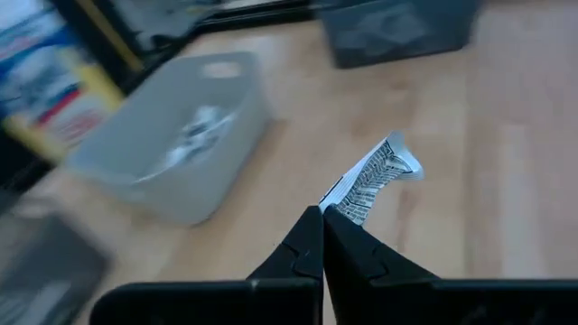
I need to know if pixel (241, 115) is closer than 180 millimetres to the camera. No.
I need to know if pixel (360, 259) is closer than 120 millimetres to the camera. Yes.
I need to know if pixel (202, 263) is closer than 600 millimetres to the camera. Yes.
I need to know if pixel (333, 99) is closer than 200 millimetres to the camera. No.
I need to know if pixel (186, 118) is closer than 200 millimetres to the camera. No.
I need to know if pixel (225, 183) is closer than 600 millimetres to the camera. Yes.
